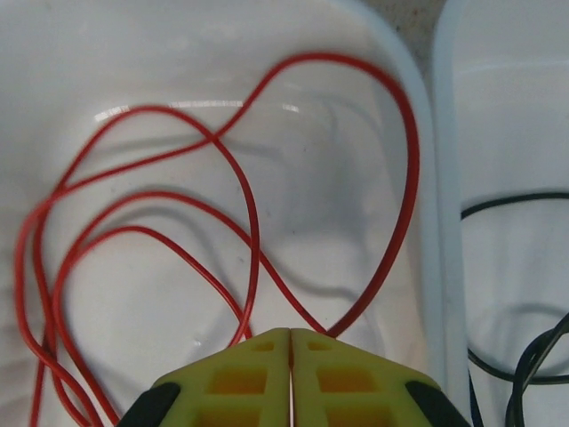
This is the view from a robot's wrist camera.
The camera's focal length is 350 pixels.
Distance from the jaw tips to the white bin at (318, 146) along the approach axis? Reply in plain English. Roughly 8.8 cm ahead of the tips.
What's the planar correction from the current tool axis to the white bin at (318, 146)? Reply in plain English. It's 1.3 cm to the right and 3.1 cm up in the gripper's frame.
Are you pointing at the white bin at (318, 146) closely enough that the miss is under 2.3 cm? No
